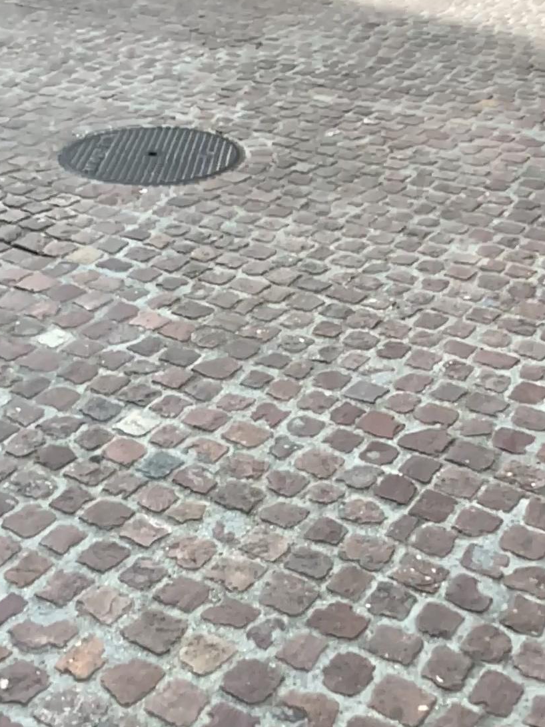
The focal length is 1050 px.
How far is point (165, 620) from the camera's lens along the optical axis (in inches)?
76.5

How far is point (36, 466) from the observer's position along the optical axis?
7.80 ft

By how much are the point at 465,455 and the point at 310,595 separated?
23.9 inches

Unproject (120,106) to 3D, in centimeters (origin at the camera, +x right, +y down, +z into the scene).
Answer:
(-67, -113, 473)

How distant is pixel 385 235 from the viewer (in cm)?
355

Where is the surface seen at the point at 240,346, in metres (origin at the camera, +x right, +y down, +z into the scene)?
(-0.09, -0.05, 2.86)

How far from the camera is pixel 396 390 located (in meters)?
2.67

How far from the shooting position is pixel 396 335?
292 centimetres

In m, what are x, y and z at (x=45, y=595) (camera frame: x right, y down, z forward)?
(-0.44, 0.45, 2.00)

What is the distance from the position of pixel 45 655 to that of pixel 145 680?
195 millimetres

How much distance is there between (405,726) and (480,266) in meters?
1.90

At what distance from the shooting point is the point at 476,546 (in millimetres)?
2153

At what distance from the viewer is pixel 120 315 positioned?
3005 millimetres

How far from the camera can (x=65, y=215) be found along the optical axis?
3.64m

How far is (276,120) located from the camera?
459 centimetres

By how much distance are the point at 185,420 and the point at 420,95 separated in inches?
117
